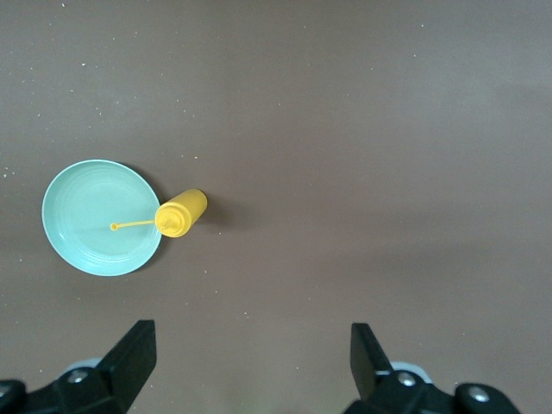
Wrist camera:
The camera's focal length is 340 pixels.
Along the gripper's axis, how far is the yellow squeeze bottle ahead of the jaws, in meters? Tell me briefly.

About 0.265 m along the axis.

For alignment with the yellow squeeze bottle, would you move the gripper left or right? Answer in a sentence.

That's left.

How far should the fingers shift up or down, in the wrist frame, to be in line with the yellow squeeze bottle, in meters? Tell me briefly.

Target offset 0.023 m up.

